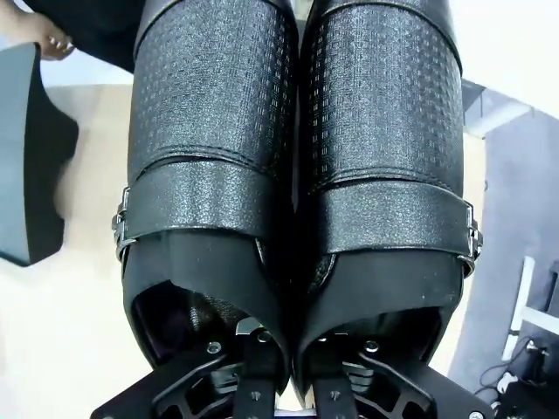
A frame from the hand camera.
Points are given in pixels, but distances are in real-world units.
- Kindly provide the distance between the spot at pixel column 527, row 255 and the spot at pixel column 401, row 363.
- Best guess: 1.454 m.
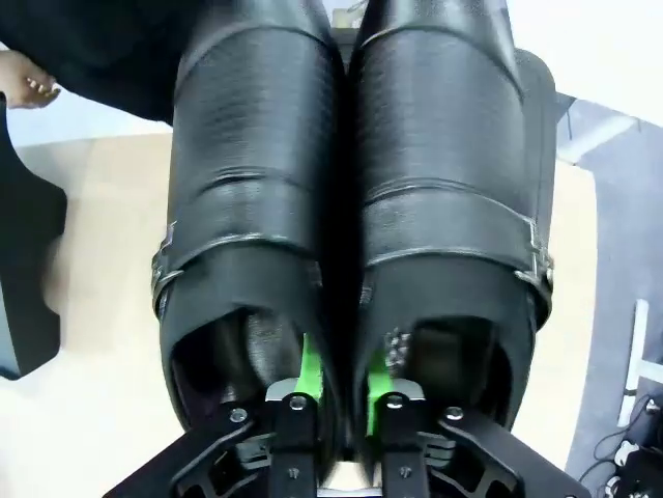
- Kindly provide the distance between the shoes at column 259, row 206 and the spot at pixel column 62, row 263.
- Best guess: 0.318 m.
